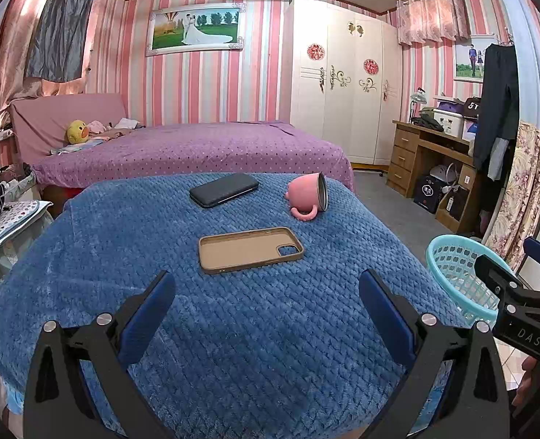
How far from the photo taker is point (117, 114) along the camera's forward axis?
217.5 cm

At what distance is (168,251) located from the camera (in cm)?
31.5

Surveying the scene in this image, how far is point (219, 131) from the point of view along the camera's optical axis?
1.638 m

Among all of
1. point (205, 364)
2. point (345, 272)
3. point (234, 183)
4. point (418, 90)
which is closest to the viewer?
point (205, 364)

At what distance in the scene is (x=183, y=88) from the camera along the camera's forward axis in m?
2.441

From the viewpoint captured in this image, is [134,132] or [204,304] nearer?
[204,304]

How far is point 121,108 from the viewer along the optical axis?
2.282 metres

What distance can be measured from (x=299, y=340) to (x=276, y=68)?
10.300 ft

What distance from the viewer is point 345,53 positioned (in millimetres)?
2005

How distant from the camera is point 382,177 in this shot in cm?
252.1

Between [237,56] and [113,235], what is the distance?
296.1 cm

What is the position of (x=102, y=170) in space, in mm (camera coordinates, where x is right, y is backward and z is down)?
(-910, -954, -257)

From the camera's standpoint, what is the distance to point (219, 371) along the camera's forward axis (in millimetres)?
166

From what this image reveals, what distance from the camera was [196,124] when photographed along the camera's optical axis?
2246 mm

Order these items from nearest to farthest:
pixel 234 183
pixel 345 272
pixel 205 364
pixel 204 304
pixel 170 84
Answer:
1. pixel 205 364
2. pixel 204 304
3. pixel 345 272
4. pixel 234 183
5. pixel 170 84

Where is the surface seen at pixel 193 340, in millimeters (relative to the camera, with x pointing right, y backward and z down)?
(-74, -190, 120)

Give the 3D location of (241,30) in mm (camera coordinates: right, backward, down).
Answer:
(-357, -2163, -2462)

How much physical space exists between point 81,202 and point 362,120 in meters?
2.834

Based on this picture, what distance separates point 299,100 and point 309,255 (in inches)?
92.38

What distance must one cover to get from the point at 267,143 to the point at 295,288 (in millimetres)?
1036

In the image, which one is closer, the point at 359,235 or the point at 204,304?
the point at 204,304

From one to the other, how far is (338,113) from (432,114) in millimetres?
1122
